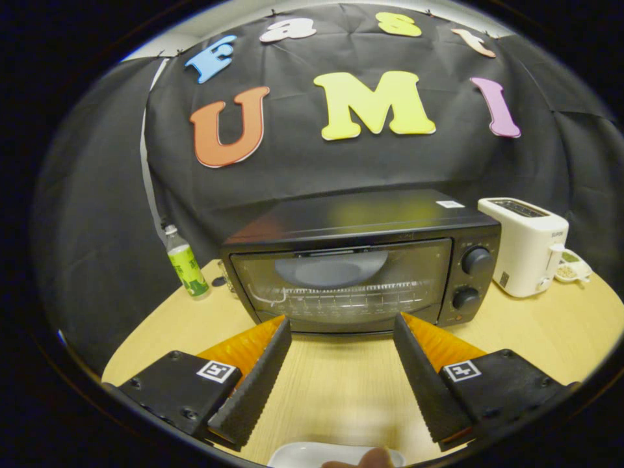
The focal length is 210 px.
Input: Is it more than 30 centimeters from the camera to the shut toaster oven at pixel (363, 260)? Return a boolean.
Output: false
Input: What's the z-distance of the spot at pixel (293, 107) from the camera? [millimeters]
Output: approximately 536 millimeters
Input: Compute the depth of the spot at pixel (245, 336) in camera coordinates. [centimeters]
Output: approximately 11.1 centimeters
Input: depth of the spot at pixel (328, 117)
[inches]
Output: approximately 20.9 inches
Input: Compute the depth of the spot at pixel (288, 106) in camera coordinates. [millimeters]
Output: approximately 536 millimeters
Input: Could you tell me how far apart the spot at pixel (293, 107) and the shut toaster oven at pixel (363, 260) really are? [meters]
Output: approximately 0.603 meters
